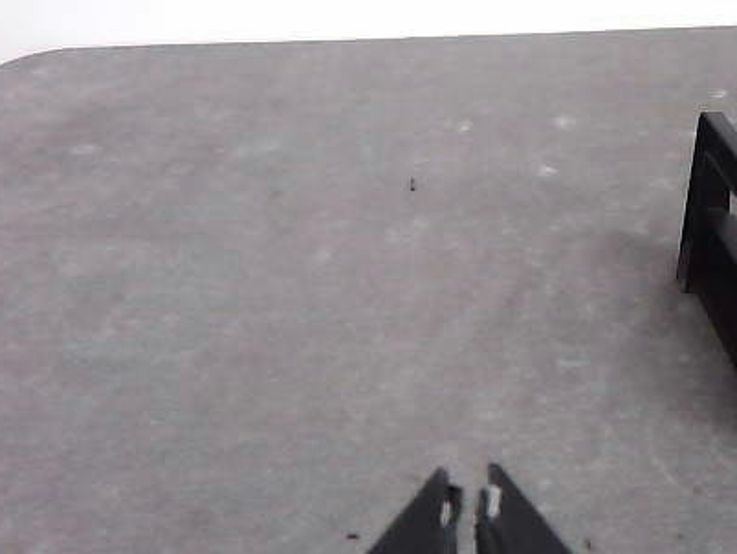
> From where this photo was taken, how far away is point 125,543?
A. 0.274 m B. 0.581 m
A.
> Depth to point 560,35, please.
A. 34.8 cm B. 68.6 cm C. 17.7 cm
B.
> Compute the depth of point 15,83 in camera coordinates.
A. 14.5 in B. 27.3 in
B.
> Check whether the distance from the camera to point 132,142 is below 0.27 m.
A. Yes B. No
B.
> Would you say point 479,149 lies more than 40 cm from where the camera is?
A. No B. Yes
B.
